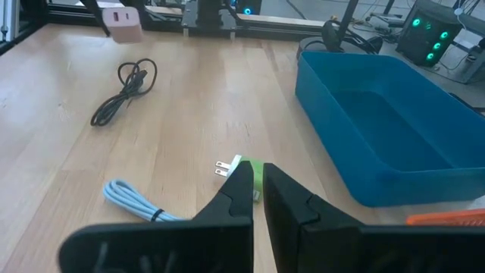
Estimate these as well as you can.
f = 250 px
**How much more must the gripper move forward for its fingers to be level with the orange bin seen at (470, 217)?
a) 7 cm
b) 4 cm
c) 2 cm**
a

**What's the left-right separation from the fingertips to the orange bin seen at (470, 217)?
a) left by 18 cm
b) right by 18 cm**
b

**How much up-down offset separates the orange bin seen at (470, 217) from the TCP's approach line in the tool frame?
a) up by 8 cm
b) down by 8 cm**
b

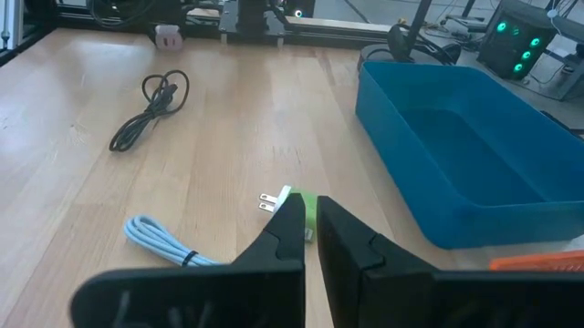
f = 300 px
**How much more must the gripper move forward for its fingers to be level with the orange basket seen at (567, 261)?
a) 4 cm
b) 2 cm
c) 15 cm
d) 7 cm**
d

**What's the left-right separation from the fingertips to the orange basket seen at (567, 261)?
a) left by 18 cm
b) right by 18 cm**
b

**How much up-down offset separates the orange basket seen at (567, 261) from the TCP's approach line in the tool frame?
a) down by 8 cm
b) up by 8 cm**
a

